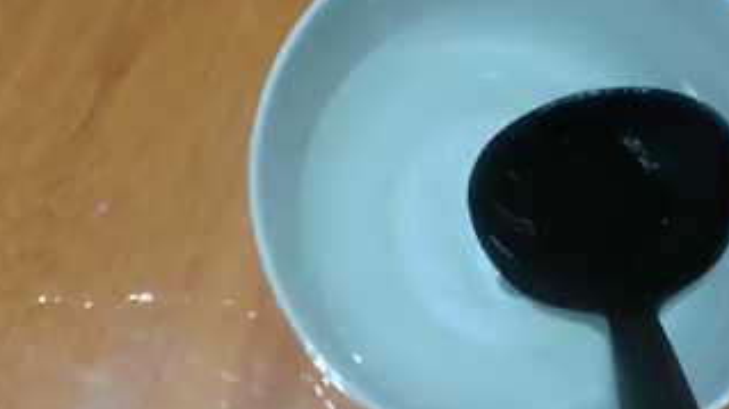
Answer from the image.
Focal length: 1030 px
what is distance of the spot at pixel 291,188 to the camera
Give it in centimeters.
34.8

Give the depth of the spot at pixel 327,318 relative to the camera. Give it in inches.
13.5

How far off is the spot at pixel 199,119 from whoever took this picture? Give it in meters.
0.404

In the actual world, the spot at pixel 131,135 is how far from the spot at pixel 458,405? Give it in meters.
0.158

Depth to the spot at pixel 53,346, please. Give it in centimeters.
37.9

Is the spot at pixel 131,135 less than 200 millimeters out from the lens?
no

